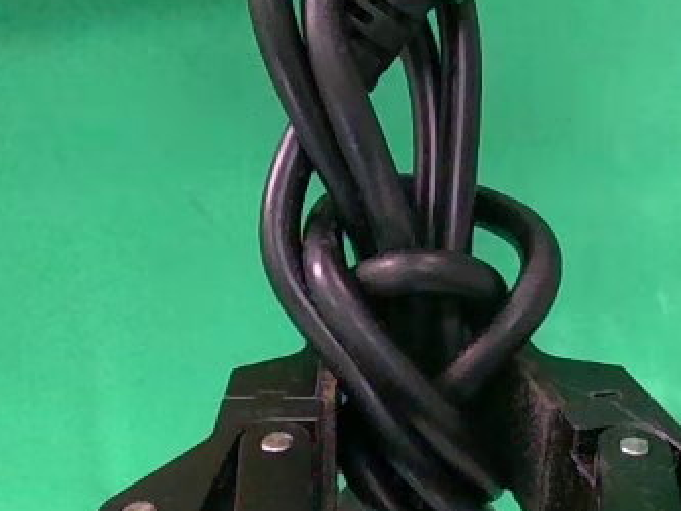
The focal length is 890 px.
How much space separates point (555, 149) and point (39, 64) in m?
0.171

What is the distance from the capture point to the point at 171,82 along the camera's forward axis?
0.293 m

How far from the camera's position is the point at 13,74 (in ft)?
0.991

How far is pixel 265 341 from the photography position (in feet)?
0.977

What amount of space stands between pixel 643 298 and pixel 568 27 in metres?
0.086

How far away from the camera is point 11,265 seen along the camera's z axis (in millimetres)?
311

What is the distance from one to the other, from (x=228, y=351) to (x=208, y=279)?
0.082ft

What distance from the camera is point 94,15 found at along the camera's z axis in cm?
29.5

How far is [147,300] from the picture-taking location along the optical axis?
0.304 meters

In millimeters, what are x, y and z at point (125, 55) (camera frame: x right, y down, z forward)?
(-70, -64, 294)

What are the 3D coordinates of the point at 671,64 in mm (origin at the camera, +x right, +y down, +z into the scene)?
(99, -57, 266)

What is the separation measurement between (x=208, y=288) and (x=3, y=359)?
0.082 metres

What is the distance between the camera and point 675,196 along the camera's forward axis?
27.0cm

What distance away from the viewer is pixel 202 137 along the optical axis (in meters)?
0.293
